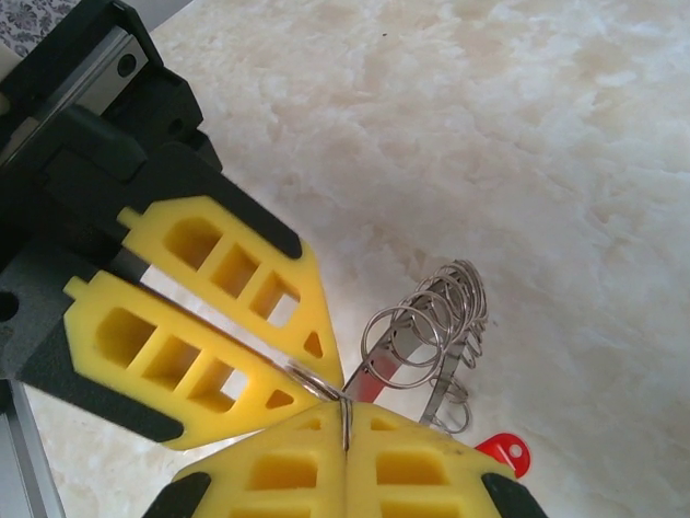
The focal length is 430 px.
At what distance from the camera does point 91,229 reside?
110 millimetres

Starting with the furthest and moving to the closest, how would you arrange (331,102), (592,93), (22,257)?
(331,102)
(592,93)
(22,257)

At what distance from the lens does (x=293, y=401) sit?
104 mm

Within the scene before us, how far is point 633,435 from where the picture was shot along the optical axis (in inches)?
8.25

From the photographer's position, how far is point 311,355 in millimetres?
105

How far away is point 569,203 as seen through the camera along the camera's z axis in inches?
11.00

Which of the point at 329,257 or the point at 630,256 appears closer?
the point at 630,256

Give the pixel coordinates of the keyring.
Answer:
(449,309)

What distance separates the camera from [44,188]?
0.298 ft

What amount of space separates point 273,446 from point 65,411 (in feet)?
1.02

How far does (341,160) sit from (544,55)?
0.609 feet

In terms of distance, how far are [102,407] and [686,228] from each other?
304mm

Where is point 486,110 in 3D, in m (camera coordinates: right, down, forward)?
(0.111, -0.117, 0.337)

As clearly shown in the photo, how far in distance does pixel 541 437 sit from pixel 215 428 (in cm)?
18.7

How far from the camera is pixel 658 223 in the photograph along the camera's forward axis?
0.26m

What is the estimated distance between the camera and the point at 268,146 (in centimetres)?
38.6

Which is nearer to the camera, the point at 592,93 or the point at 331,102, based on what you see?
the point at 592,93

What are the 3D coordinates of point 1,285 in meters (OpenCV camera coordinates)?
(-0.071, 0.005, 0.088)
